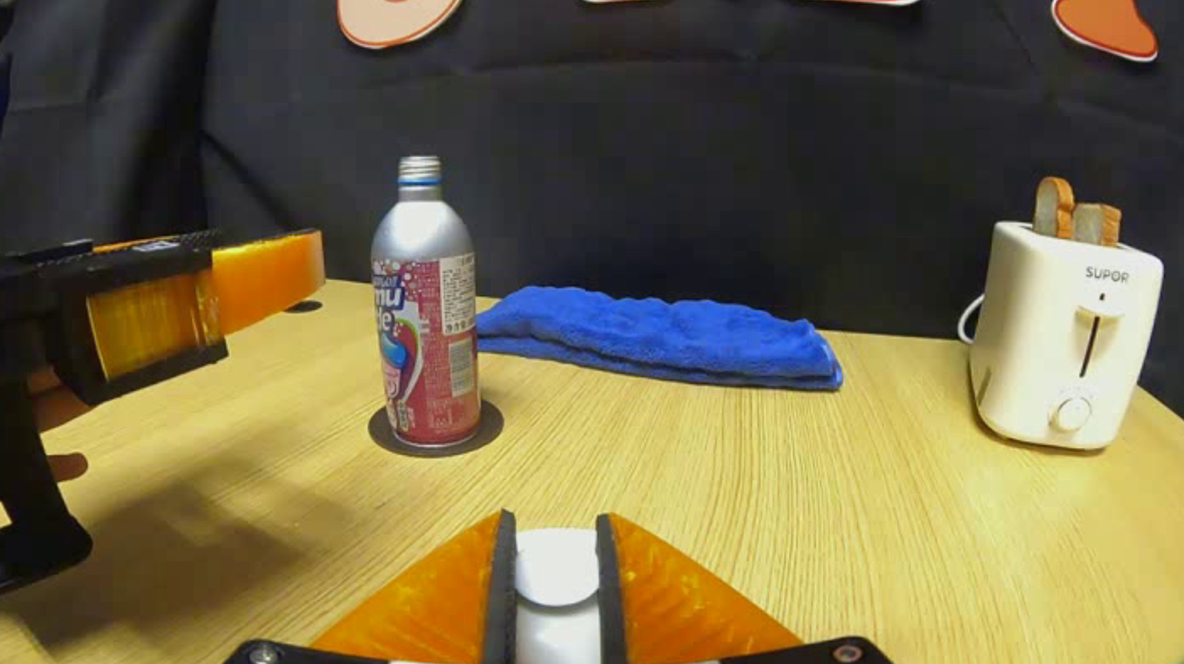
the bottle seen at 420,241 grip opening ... 6cm
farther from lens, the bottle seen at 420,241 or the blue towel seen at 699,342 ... the blue towel
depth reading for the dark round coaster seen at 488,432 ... 37cm
